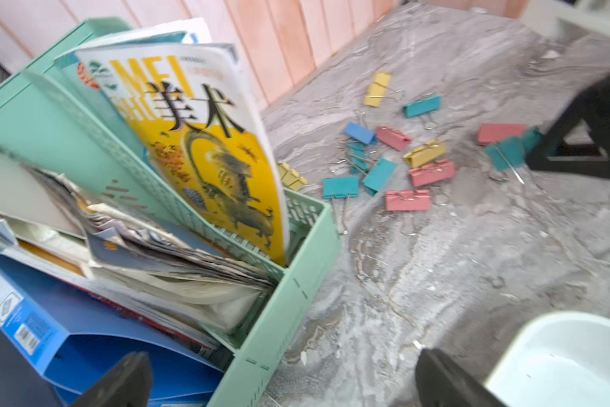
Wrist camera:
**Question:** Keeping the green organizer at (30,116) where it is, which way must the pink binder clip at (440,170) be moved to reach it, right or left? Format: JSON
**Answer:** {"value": "left"}

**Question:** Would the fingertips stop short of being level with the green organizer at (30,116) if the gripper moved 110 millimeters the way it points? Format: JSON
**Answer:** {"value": true}

